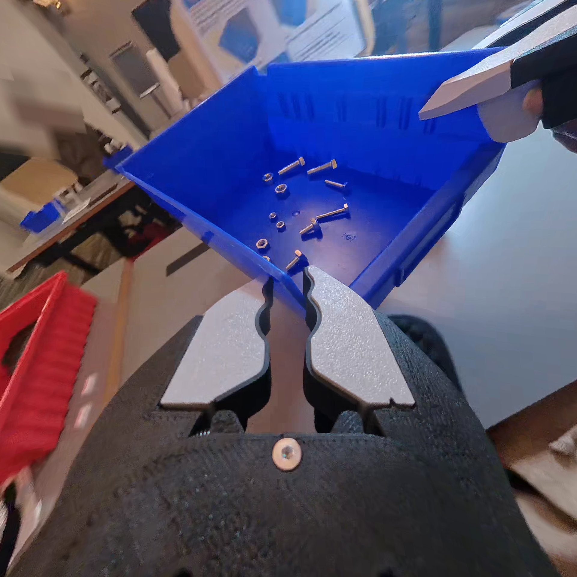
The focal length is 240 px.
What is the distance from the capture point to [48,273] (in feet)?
11.42

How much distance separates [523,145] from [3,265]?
5875 mm

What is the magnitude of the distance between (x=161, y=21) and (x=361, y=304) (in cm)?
184.0

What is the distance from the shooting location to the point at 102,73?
438.8cm

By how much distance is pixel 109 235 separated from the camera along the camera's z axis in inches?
78.32

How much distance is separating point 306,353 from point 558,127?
0.826 feet

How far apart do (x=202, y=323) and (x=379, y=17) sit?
2728mm

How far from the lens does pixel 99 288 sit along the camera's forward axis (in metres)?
0.70

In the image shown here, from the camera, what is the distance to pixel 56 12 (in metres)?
4.01

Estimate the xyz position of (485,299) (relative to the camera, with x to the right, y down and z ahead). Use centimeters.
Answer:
(24.2, 1.3, 29.8)

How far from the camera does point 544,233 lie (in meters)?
0.31

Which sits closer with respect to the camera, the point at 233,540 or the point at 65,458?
the point at 233,540

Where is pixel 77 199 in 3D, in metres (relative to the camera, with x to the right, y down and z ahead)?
(-1.498, -0.630, 1.718)

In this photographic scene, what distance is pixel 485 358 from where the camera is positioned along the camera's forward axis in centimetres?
26.5

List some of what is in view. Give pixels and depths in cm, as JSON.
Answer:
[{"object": "deep blue plastic bin", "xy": [359, 118], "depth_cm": 24.8}]

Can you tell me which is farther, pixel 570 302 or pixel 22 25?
pixel 22 25

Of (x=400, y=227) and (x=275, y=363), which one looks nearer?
(x=400, y=227)

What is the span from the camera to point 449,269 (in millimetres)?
337
